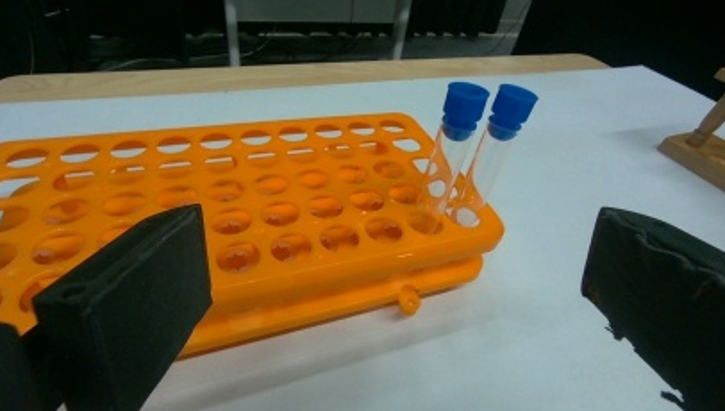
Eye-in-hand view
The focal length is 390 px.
* **front-most of pixel (290, 90), pixel (440, 370):** pixel (440, 370)
